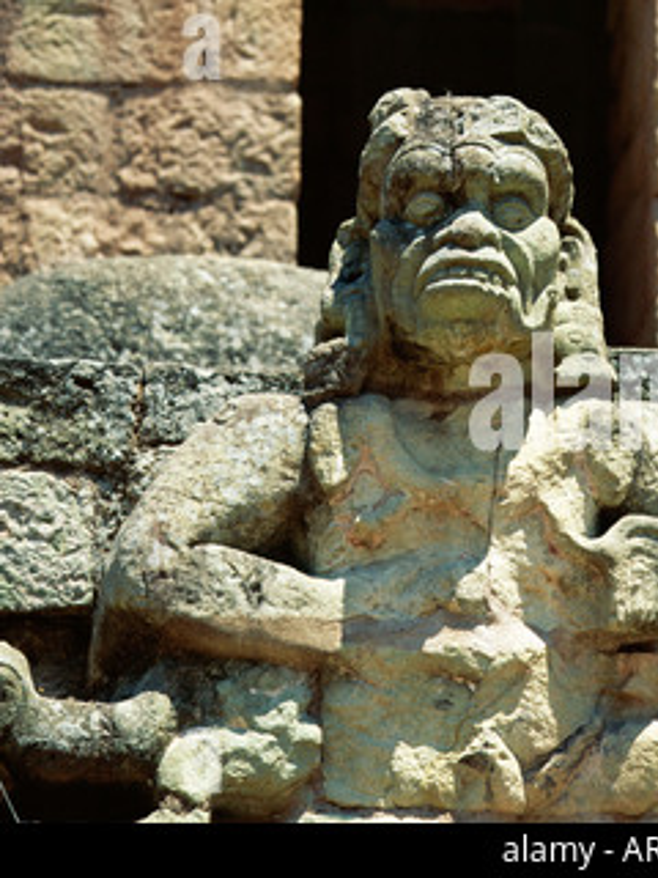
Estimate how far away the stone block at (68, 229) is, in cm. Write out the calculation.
Edge pixels: (23, 234), (103, 234)
True size ≈ 18.3 cm
Size in pixels = 103 − 23 = 80 px
Focal length ≈ 3040 px
Depth = focal length × true size / size in pixels = 3040 × 18.3 / 80 = 695.4 cm
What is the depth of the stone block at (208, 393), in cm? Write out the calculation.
Edge pixels: (143, 379), (300, 387)
True size ≈ 27.2 cm
Size in pixels = √((300 − 143)² + (387 − 379)²) = 157 px
Depth = focal length × true size / size in pixels = 3040 × 27.2 / 157 = 526.7 cm
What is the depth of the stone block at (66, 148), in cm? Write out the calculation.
Edge pixels: (64, 88), (64, 194)
True size ≈ 24.2 cm
Size in pixels = 194 − 88 = 106 px
Depth = focal length × true size / size in pixels = 3040 × 24.2 / 106 = 694.0 cm
